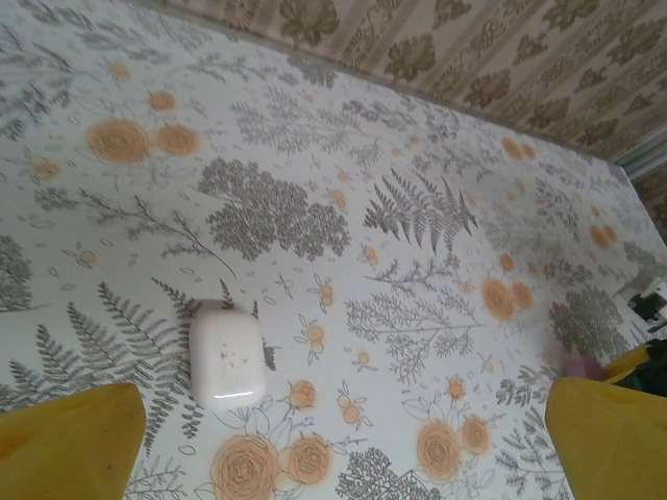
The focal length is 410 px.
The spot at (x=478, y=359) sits 14.4 in from the camera.
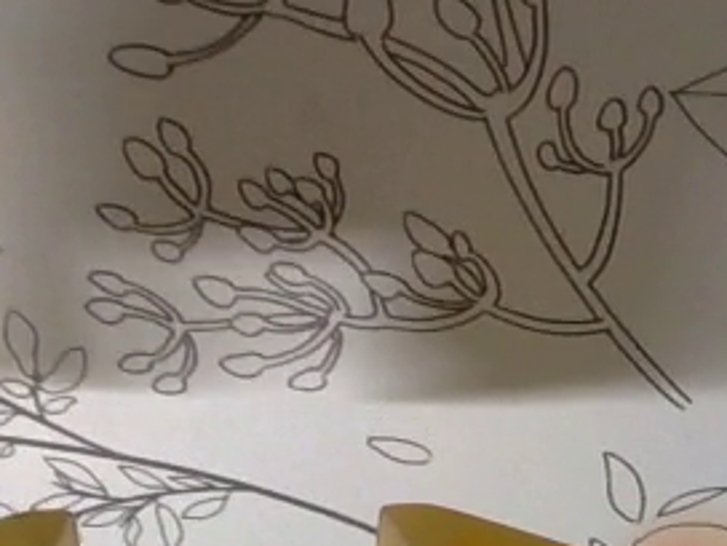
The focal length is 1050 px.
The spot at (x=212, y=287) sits 4.0 in from the camera.
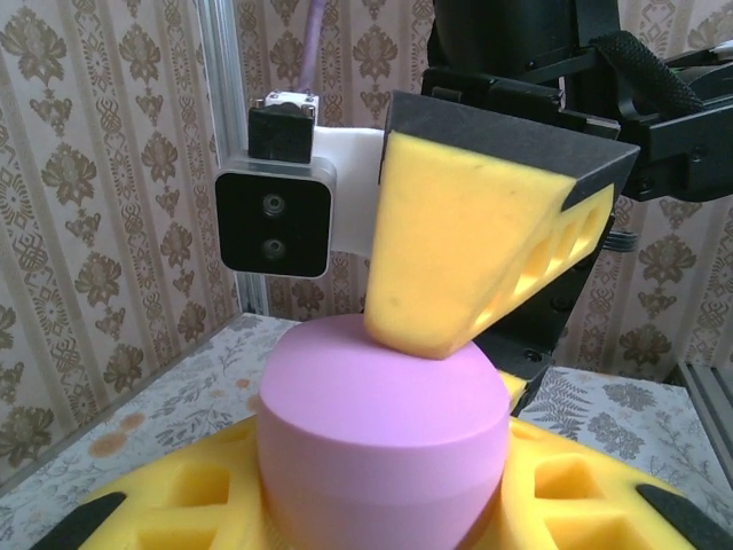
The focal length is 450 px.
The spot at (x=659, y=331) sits 25.4 in from the camera.
